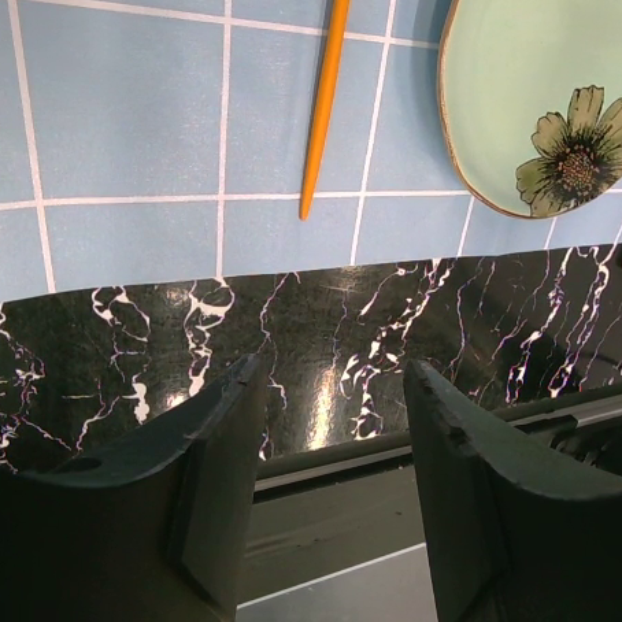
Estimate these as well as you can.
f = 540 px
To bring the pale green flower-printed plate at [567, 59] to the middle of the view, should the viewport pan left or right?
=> Right.
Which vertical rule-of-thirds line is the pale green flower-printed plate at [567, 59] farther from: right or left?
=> Left.
